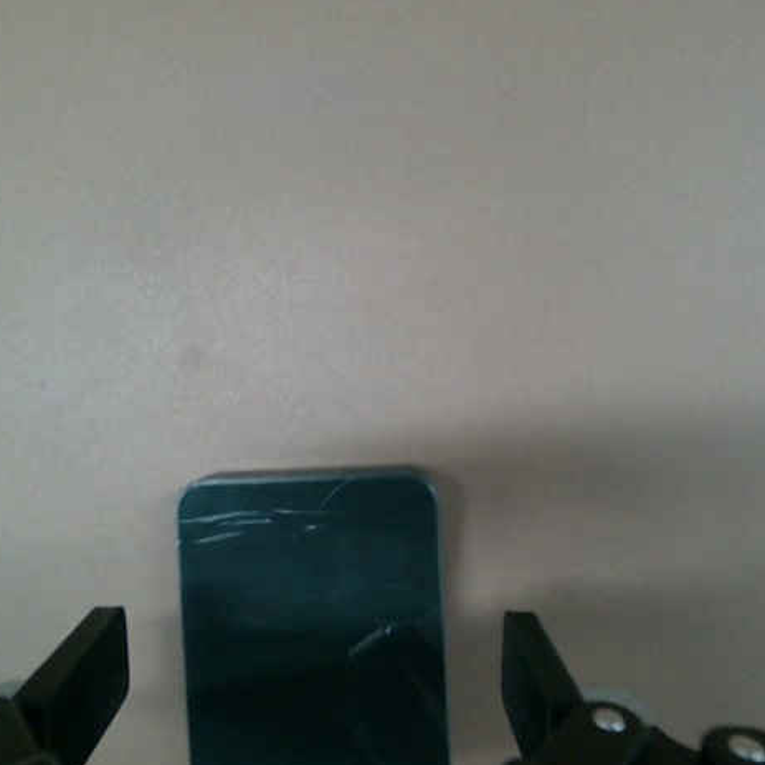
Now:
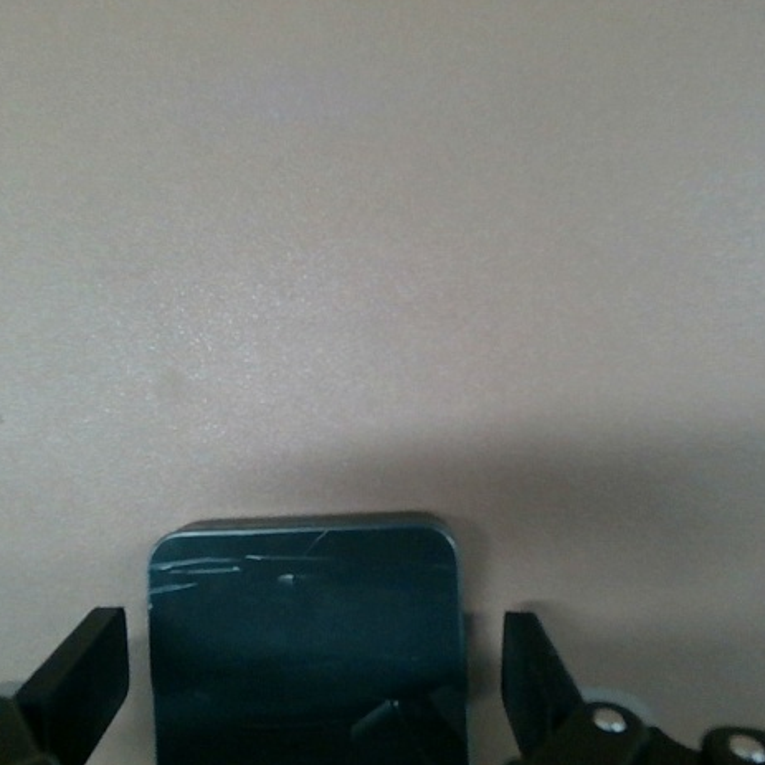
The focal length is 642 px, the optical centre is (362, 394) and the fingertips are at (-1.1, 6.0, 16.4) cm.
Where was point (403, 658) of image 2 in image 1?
[395, 589]
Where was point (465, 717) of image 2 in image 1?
[443, 641]
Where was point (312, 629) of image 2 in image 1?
[321, 570]
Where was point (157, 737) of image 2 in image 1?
[187, 671]
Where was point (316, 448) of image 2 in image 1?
[318, 411]
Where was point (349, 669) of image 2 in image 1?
[350, 601]
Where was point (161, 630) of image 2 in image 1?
[188, 569]
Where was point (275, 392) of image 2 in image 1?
[283, 363]
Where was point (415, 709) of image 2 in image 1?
[403, 633]
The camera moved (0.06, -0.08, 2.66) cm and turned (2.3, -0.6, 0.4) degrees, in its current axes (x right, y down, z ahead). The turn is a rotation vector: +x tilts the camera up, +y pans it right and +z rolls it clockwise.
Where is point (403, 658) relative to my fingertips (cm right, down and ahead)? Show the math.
In image 1: (395, 589)
Lens distortion: small
Corrected for the turn = (395, 589) rotated by (-2.3, 0.6, -0.4) degrees = (404, 617)
Disparity in y = 617 - 658 = -41 px
Pixels from centre = 617 - 394 = 223 px
Depth = (focal length * move down - pixels from centre * move ahead) / disparity = (642 * (-0.08) - 223 * 2.66) / (-41) = (-51.36 - 593.18) / (-41) = -644.54 / (-41) = 15.7 cm
Right of the camera = (x - centre x) * depth / focal length = (403 - 362) * 15.7 / 642 = 1.0 cm
Down from the camera = (y - centre y) * depth / focal length = (658 - 394) * 15.7 / 642 = 6.5 cm
Offset = (right, down, depth) - fingertips = (1.0, 6.5, 15.7) - (-1.1, 6.0, 16.4) = (2.1, 0.5, -0.7) cm
Between the fingers? maybe
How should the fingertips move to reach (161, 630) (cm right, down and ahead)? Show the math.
In image 1: (188, 569)
Lens distortion: small
Corrected for the turn = (188, 569) rotated by (-2.3, 0.6, -0.4) degrees = (195, 598)
Disparity in x = 195 - 161 = 34 px
Pixels from centre = 195 - 362 = -167 px
Depth = (focal length * move right - pixels from centre * move ahead) / disparity = (642 * 0.06 - (-167) * 2.66) / 34 = (38.52 - (-444.22)) / 34 = 482.74 / 34 = 14.2 cm
Right of the camera = (x - centre x) * depth / focal length = (161 - 362) * 14.2 / 642 = -4.4 cm
Down from the camera = (y - centre y) * depth / focal length = (630 - 394) * 14.2 / 642 = 5.2 cm
Offset = (right, down, depth) - fingertips = (-4.4, 5.2, 14.2) - (-1.1, 6.0, 16.4) = (-3.3, -0.8, -2.2) cm
Between the fingers? maybe
